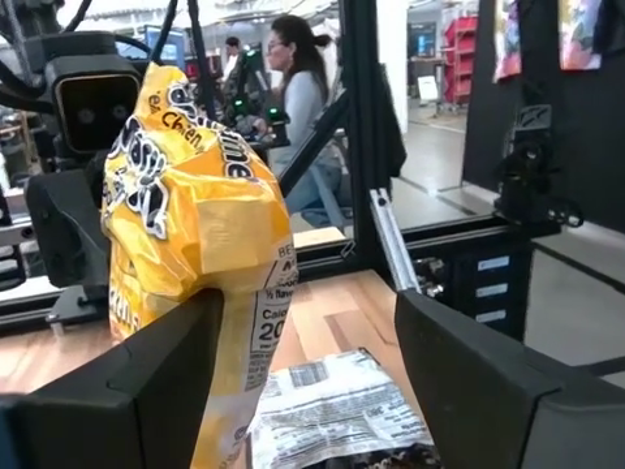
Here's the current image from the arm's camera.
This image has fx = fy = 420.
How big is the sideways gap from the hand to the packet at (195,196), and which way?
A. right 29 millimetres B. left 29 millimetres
B
